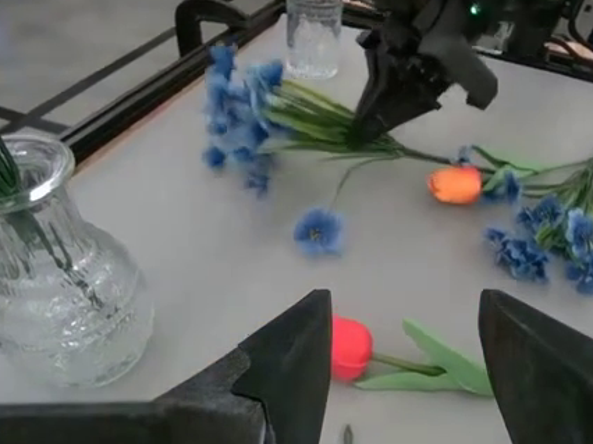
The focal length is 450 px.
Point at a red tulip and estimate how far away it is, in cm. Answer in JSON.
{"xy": [352, 338], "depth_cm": 26.5}
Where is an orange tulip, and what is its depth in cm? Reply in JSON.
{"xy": [454, 181], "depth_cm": 38.5}
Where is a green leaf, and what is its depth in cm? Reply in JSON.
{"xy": [467, 370], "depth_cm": 27.0}
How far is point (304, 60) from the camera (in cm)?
54.2
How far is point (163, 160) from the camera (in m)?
0.407
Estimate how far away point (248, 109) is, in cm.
34.3
